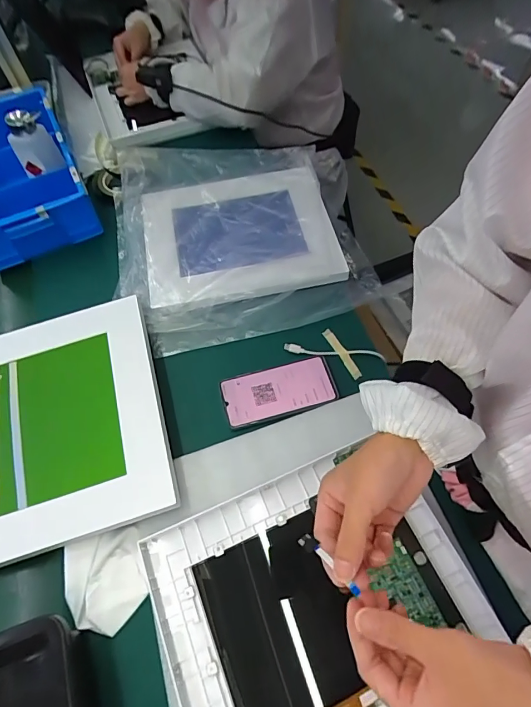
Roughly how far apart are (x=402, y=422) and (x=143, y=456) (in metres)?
0.31

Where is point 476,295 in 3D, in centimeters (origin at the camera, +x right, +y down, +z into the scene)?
(17.2, -4.7, 33.7)

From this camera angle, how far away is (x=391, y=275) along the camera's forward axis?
1345 mm

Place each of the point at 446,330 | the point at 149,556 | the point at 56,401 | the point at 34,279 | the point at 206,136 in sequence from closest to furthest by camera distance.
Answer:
the point at 446,330
the point at 149,556
the point at 56,401
the point at 34,279
the point at 206,136

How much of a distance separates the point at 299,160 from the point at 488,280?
520 millimetres

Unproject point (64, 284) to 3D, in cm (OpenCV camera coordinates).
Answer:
(-36.5, -12.5, 75.5)

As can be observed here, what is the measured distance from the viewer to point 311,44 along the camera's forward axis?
0.85 metres

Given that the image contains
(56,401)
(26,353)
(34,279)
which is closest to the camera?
(26,353)

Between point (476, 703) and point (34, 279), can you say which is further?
point (34, 279)

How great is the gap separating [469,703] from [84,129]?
38.93 inches

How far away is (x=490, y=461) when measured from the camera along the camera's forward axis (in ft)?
1.17

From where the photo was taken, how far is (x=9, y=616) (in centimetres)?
48.6

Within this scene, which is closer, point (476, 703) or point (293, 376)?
point (476, 703)

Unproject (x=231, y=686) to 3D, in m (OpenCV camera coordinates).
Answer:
(-0.033, 0.321, 0.399)

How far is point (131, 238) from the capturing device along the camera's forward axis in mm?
645

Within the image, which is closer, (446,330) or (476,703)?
(476,703)

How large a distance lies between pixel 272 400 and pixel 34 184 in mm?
548

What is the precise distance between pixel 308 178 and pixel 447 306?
469mm

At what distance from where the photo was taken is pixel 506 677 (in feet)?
0.79

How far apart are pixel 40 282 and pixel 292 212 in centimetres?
45.6

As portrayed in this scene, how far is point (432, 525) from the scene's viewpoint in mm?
449

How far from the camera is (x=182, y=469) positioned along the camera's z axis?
0.50m

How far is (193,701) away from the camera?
1.272 feet
